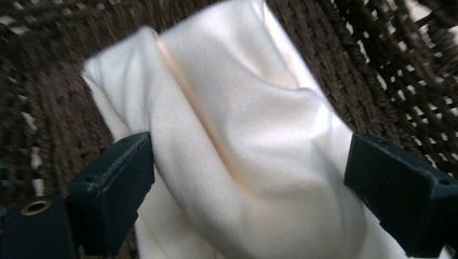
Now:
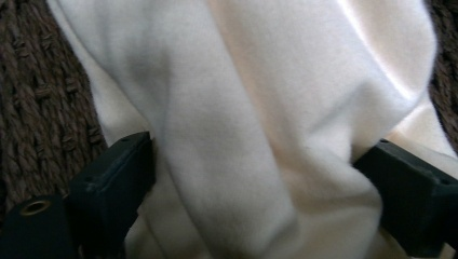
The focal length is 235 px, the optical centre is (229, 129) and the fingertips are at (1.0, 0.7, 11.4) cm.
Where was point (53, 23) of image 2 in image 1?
[92, 105]
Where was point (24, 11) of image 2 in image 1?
[73, 99]
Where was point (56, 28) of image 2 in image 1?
[93, 108]
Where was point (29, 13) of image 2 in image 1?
[76, 100]
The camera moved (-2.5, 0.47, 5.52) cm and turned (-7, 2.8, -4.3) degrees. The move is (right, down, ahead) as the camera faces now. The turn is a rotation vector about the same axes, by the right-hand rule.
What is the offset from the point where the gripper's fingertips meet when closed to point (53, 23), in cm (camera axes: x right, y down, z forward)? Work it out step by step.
Same point in image 1: (92, 105)
Lens distortion: small
Corrected for the turn = (92, 105) rotated by (7, -2.8, 4.3) degrees = (76, 63)
Disparity in y = 63 - 23 = 40 px
Pixels from centre = 63 - 129 = -66 px
Depth = (focal length * move down - pixels from centre * move ahead) / disparity = (235 * 0.47 - (-66) * 5.52) / 40 = (110.45 - (-364.32)) / 40 = 474.77 / 40 = 11.9 cm
Right of the camera = (x - centre x) * depth / focal length = (53 - 229) * 11.9 / 235 = -8.9 cm
Down from the camera = (y - centre y) * depth / focal length = (23 - 129) * 11.9 / 235 = -5.4 cm
Offset = (right, down, depth) - fingertips = (-8.9, -5.4, 11.9) - (1.0, 0.7, 11.4) = (-9.9, -6.1, 0.5) cm
If I closed now, would that point be between the fingertips? no
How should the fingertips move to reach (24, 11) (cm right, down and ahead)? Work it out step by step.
Same point in image 1: (73, 99)
Lens distortion: small
Corrected for the turn = (73, 99) rotated by (7, -2.8, 4.3) degrees = (55, 55)
Disparity in y = 55 - 11 = 44 px
Pixels from centre = 55 - 129 = -74 px
Depth = (focal length * move down - pixels from centre * move ahead) / disparity = (235 * 0.47 - (-74) * 5.52) / 44 = (110.45 - (-408.48)) / 44 = 518.93 / 44 = 11.8 cm
Right of the camera = (x - centre x) * depth / focal length = (24 - 229) * 11.8 / 235 = -10.3 cm
Down from the camera = (y - centre y) * depth / focal length = (11 - 129) * 11.8 / 235 = -5.9 cm
Offset = (right, down, depth) - fingertips = (-10.3, -5.9, 11.8) - (1.0, 0.7, 11.4) = (-11.3, -6.6, 0.4) cm
If I closed now, would that point be between the fingertips? no
